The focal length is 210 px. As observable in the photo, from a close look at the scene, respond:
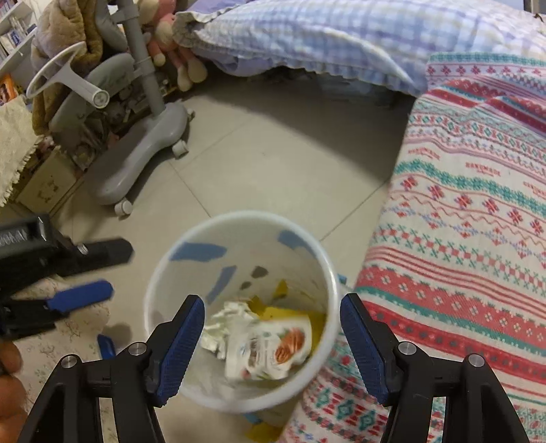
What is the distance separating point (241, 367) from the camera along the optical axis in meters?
0.219

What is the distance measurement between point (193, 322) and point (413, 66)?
48.2cm

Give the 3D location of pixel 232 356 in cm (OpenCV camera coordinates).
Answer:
(-3.9, 15.7, 22.9)

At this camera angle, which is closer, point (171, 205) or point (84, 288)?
point (84, 288)

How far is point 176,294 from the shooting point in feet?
0.856

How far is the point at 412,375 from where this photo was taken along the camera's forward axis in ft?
0.153

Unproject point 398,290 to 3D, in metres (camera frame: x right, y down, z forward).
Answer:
(0.095, 0.046, 0.132)

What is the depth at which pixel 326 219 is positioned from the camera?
54.8 centimetres

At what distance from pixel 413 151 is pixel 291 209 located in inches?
16.28

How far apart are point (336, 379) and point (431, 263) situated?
10.9 centimetres

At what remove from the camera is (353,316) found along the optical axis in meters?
0.087

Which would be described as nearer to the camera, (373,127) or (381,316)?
(381,316)

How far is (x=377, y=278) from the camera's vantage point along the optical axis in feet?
0.473

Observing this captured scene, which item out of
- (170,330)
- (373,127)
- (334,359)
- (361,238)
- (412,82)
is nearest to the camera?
(170,330)

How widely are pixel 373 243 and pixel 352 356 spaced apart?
93 mm

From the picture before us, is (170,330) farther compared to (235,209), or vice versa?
(235,209)

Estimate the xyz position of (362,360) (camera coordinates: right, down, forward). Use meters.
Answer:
(0.039, 0.054, 0.071)

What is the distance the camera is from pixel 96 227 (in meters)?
0.832

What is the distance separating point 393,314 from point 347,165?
58.0cm

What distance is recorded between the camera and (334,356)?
0.407 ft

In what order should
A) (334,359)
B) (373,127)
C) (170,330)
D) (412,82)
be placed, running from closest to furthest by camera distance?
(170,330) < (334,359) < (412,82) < (373,127)

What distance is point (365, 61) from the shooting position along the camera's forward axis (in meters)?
0.324

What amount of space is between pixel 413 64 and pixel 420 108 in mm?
141
